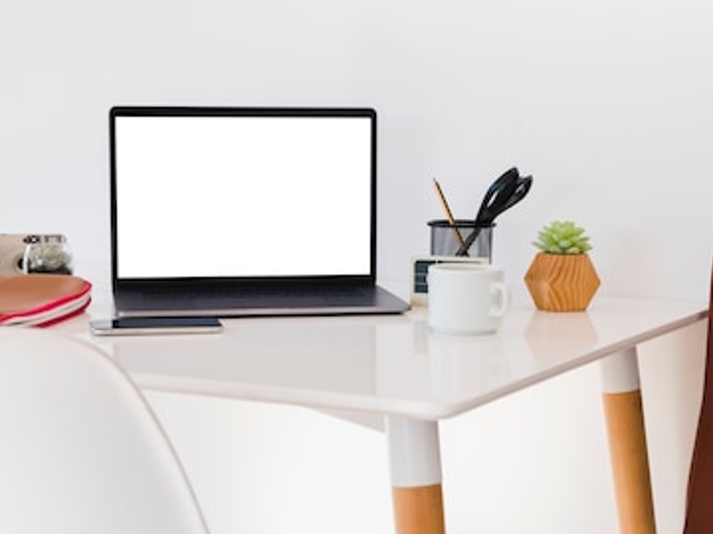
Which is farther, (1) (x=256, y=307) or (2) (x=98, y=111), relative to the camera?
(2) (x=98, y=111)

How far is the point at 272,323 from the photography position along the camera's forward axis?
145 centimetres

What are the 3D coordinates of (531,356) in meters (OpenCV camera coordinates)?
(0.16, 0.08, 1.20)

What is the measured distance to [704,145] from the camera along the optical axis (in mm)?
1681

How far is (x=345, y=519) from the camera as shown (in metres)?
2.02

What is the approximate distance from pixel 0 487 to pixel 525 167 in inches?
39.8

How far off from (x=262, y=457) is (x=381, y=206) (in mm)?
448

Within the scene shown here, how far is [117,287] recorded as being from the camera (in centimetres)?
167

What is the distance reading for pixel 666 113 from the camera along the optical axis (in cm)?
170

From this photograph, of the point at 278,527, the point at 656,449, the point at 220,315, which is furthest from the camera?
the point at 278,527

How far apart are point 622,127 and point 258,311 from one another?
22.1 inches

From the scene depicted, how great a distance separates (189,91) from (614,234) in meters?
0.70

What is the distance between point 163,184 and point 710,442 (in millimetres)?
719

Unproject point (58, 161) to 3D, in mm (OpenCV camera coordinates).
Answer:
(-472, -168, 2180)

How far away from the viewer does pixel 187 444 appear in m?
2.15

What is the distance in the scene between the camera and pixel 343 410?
42.1 inches

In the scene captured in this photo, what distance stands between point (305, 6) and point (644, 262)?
2.02ft

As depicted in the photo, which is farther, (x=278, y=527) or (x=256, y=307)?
(x=278, y=527)

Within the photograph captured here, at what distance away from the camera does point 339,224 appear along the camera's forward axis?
66.7 inches

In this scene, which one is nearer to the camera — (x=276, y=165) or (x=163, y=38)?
(x=276, y=165)

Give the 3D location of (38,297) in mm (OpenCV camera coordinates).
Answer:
(-336, 33, 1453)

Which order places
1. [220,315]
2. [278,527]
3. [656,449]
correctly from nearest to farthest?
1. [220,315]
2. [656,449]
3. [278,527]

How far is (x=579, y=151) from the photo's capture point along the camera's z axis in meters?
1.77
